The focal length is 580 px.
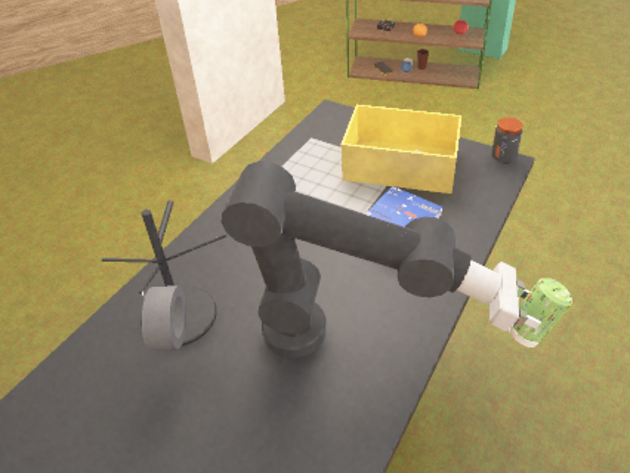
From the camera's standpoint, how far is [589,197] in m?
2.56

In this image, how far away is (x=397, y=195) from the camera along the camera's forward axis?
1.50m

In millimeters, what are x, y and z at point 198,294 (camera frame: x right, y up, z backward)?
(-251, -126, -1318)

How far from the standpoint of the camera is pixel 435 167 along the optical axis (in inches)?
58.49

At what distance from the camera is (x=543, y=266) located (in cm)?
227.9

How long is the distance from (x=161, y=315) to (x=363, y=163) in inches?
27.65

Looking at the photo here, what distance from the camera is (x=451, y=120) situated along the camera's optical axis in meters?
1.60

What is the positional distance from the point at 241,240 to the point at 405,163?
64.8 centimetres

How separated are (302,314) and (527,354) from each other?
1.20m

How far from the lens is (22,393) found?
1189mm

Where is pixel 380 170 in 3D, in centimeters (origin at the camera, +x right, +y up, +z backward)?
(17.6, 17.5, -153.9)

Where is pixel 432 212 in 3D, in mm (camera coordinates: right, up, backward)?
(296, 61, -1447)

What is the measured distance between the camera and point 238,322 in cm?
127.4

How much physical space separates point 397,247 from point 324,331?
11.48 inches

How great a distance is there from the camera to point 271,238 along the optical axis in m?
0.98

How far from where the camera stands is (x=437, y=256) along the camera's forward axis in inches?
39.42

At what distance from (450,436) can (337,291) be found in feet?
2.60

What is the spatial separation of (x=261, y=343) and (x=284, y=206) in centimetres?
37.6
